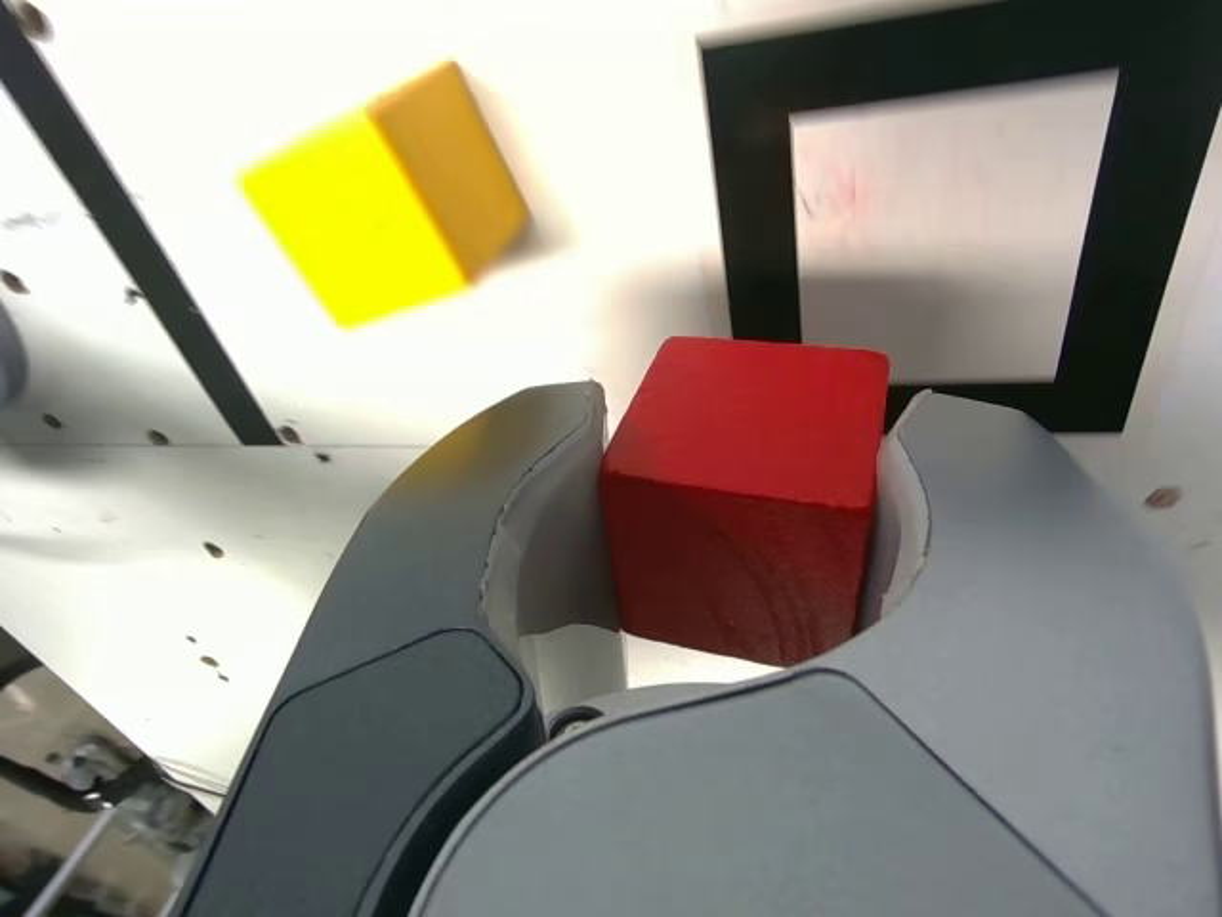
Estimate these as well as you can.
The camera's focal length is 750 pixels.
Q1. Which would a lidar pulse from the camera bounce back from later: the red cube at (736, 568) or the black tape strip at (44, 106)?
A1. The black tape strip.

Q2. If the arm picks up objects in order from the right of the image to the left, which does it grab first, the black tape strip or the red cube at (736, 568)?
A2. The red cube.

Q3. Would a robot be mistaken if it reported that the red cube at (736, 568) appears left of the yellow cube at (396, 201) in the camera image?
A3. Yes.

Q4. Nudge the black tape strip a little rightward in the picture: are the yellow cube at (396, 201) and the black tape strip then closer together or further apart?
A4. Closer together.

